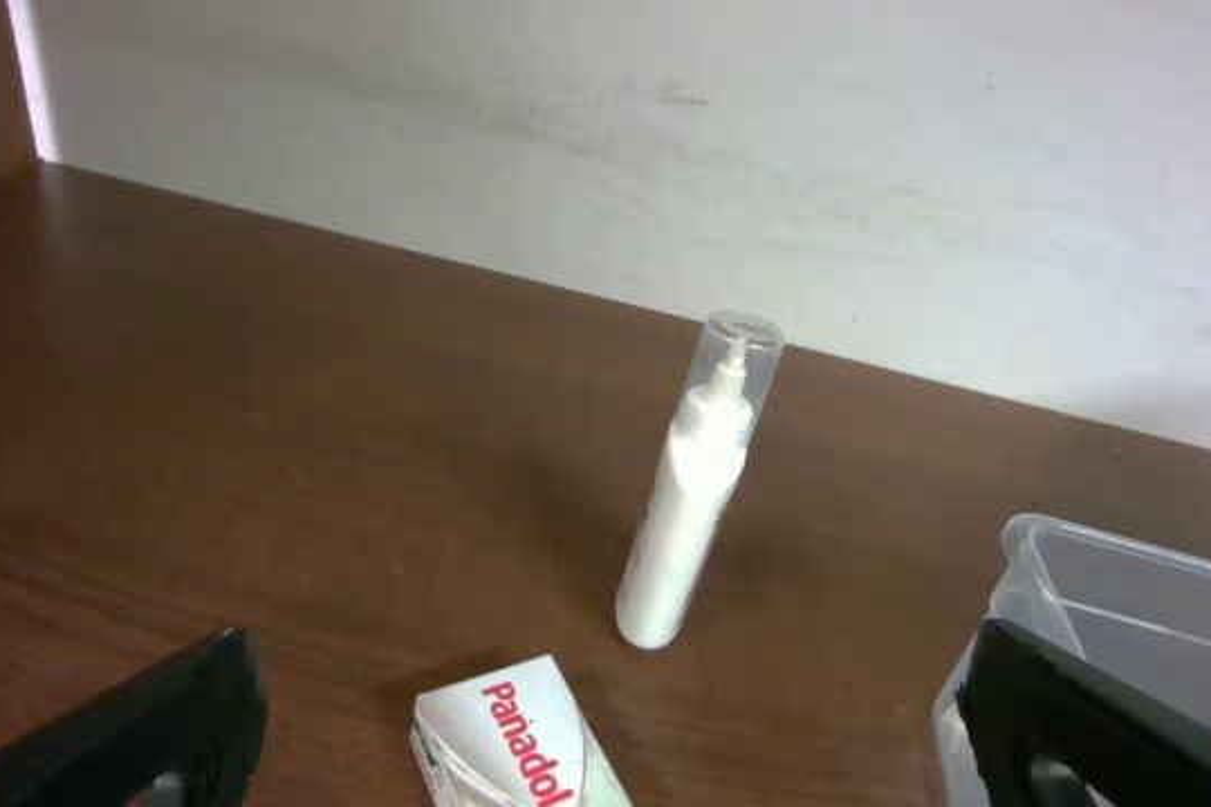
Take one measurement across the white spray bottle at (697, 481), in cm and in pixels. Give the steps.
Physical size ≈ 2.8 cm
Edges: (658, 468), (730, 493)
Size in the image = √((730 − 658)² + (493 − 468)²) = 76 px
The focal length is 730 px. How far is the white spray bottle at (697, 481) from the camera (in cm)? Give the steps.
Depth = focal length × physical size / size in the image = 730 × 2.8 / 76 = 26.9 cm
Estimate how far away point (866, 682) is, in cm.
32.2
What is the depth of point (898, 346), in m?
0.625
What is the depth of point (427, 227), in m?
0.626
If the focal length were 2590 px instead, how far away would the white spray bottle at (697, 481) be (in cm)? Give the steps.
Depth = focal length × physical size / size in the image = 2590 × 2.8 / 76 = 95.4 cm
